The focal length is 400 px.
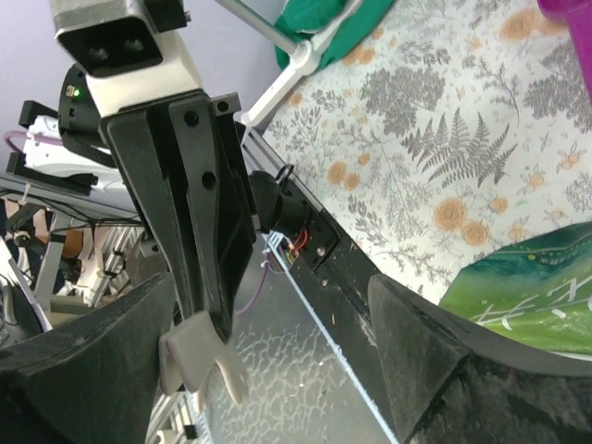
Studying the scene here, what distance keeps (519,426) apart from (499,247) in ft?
1.387

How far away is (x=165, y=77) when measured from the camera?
0.211 m

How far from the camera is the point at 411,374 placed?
106mm

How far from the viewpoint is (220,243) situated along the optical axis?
0.215 metres

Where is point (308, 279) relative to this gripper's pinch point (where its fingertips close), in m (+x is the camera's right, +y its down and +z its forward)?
(0.028, 0.072, 0.491)

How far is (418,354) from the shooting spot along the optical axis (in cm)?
9.9

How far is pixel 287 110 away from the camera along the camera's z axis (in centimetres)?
81.1

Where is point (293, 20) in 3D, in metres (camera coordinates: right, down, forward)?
(-0.005, -0.352, 0.702)

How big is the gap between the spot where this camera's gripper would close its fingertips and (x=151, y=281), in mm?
46

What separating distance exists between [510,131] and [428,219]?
0.439ft

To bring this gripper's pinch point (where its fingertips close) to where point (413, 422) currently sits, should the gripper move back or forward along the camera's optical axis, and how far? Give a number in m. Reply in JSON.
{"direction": "back", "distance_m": 0.045}

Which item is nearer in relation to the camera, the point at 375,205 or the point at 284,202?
the point at 375,205

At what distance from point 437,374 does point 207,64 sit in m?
0.792

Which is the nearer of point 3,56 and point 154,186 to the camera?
point 154,186

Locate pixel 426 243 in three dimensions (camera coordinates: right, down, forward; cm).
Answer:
(16.2, 2.7, 50.6)

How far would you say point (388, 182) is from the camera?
0.575 metres

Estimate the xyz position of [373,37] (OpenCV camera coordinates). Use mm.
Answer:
(127, -307, 673)

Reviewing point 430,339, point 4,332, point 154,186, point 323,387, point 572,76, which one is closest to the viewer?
point 430,339

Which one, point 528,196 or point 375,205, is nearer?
point 528,196

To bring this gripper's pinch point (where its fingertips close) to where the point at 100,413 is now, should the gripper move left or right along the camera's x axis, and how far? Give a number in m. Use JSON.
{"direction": "left", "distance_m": 0.033}

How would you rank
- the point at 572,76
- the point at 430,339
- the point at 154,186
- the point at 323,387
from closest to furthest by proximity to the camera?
the point at 430,339, the point at 154,186, the point at 572,76, the point at 323,387

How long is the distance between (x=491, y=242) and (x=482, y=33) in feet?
0.902

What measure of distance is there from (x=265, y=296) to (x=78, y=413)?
646 mm

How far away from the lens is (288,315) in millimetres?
654

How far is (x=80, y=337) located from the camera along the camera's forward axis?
80 mm

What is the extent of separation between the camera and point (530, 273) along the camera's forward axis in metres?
0.290

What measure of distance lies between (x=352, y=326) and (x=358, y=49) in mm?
463
